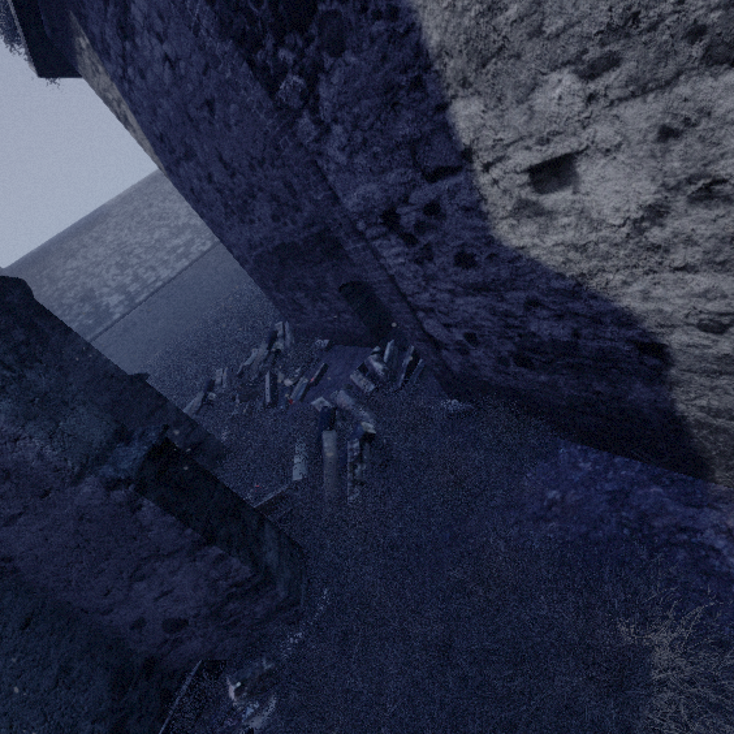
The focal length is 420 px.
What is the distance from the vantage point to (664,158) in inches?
63.9

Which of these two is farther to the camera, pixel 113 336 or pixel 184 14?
pixel 113 336

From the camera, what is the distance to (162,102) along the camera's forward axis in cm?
600

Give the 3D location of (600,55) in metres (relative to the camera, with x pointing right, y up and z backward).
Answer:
(0.88, 1.18, -1.52)

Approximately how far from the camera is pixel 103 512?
3.01 meters

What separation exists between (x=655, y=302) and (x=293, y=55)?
262 cm

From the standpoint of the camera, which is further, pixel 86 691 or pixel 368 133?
pixel 86 691

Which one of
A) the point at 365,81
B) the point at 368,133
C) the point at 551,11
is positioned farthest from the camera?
the point at 368,133

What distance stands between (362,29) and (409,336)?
2.79 metres

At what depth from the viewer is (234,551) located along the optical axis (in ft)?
11.3

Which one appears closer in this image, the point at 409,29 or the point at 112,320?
the point at 409,29

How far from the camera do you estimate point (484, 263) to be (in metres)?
2.80

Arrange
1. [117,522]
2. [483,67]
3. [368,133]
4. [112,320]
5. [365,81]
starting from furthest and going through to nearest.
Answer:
[112,320] → [117,522] → [368,133] → [365,81] → [483,67]

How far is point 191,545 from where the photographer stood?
3266 millimetres

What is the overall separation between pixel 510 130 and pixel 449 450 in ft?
9.06

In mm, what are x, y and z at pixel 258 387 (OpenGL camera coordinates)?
(-2258, -405, -8722)

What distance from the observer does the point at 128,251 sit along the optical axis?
2673 centimetres

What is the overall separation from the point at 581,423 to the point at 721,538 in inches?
43.6

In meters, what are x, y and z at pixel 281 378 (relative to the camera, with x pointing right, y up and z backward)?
(-1.77, -0.21, -8.69)

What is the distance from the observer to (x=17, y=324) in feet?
17.3

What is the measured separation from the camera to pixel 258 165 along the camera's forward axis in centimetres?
548

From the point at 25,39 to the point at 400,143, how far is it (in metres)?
7.70

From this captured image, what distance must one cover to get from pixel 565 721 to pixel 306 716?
1804mm
